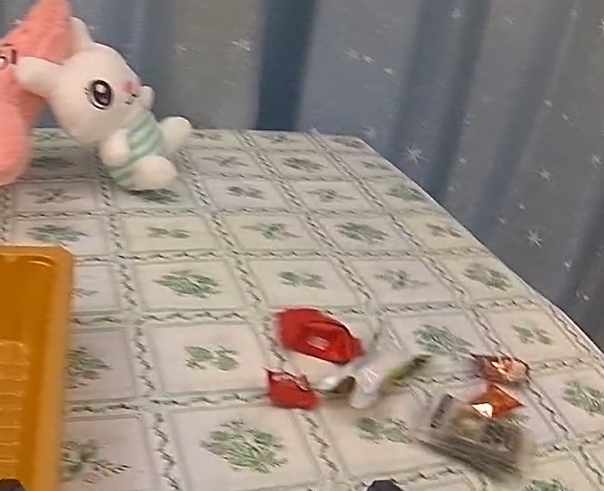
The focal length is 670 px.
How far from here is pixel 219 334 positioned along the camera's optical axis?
0.49 meters

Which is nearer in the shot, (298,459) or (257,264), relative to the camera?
(298,459)

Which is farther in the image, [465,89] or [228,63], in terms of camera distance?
[465,89]

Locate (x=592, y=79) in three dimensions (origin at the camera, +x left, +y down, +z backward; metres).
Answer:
(-0.455, -0.264, -0.948)

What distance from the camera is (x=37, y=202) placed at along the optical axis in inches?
24.13

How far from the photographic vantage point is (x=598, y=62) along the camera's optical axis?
93.3cm

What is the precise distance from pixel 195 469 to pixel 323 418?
0.10 metres

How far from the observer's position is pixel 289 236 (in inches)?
25.21

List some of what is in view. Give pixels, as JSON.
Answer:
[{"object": "orange tray", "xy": [29, 390]}]

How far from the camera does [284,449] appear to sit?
403mm

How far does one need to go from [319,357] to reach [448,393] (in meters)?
0.10

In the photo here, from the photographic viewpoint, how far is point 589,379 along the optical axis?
541 millimetres

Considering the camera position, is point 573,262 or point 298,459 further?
point 573,262

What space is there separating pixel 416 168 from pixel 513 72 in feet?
0.74

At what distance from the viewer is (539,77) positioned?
973mm

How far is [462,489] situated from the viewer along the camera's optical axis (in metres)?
0.40

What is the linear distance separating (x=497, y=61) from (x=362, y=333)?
615mm

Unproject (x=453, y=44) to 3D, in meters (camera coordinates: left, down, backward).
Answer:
(-0.237, -0.309, -0.978)
